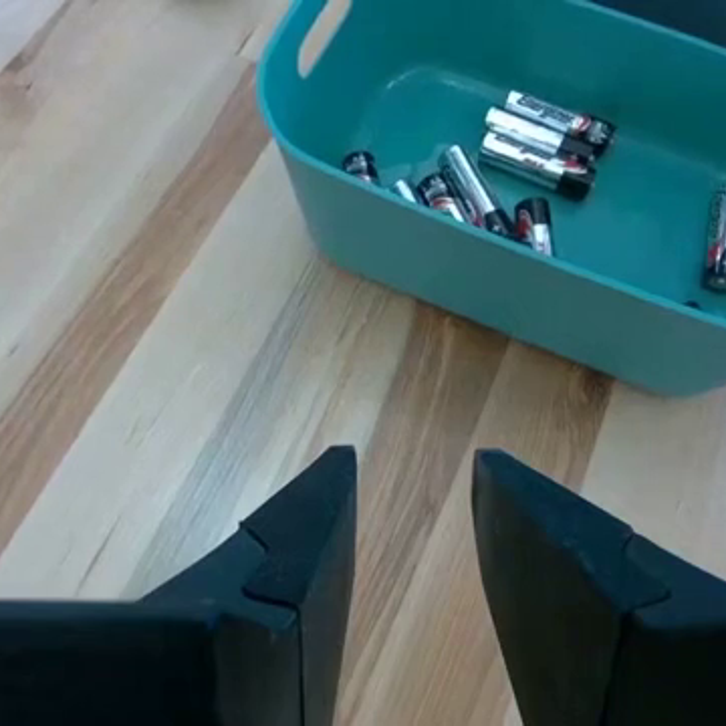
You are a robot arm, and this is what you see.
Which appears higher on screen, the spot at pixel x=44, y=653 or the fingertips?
the fingertips
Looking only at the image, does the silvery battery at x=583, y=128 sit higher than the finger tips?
yes
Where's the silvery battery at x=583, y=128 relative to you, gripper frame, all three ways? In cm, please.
8.6 centimeters right, 5.8 centimeters up, 20.2 centimeters forward
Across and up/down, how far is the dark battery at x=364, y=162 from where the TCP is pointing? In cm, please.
0.9 centimeters left, 4.4 centimeters up
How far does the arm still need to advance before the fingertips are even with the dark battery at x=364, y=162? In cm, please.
18.8 centimeters
